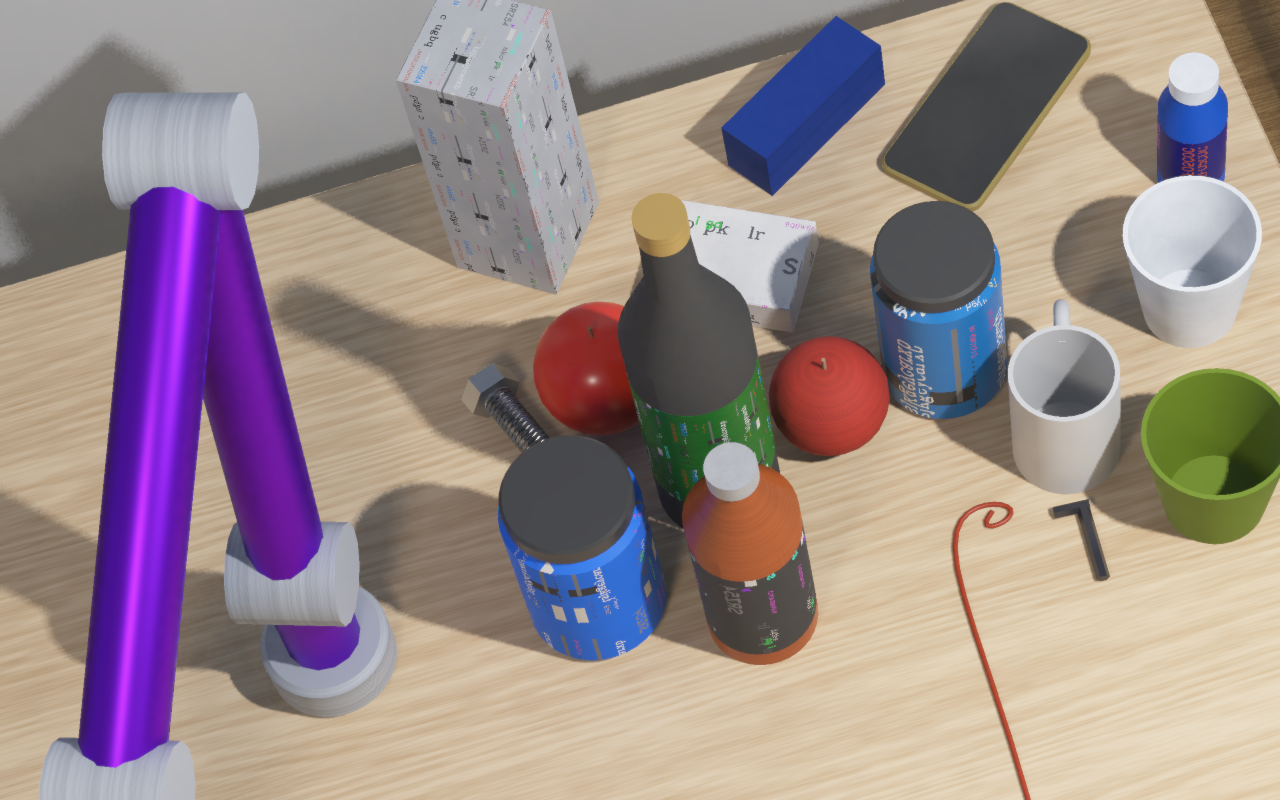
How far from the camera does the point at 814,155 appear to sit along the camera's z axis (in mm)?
2152

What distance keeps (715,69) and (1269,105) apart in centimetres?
60.0

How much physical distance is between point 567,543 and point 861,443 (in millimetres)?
227

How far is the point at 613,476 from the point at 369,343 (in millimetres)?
291

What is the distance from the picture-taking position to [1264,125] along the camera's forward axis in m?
2.970

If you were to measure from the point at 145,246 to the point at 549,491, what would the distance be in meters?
0.325

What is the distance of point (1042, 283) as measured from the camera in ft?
6.831

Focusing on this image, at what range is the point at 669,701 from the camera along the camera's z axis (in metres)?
1.972

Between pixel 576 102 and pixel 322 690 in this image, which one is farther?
pixel 576 102

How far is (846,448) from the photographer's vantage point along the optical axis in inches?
79.00

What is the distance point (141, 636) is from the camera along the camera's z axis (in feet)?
5.502

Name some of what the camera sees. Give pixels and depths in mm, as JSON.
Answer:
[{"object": "bottle", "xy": [1192, 120], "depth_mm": 2024}, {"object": "phone", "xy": [986, 106], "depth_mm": 2144}]

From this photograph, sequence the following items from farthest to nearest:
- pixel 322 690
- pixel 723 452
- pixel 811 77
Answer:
pixel 811 77 → pixel 322 690 → pixel 723 452

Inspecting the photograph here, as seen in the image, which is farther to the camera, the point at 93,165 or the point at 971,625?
the point at 93,165

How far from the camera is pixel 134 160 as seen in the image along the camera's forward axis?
5.445ft

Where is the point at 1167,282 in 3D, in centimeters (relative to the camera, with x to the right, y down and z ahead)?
(32.8, -7.3, 206.6)

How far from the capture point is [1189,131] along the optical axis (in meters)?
2.030

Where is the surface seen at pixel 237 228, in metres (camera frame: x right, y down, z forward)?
(-0.207, -0.088, 1.710)
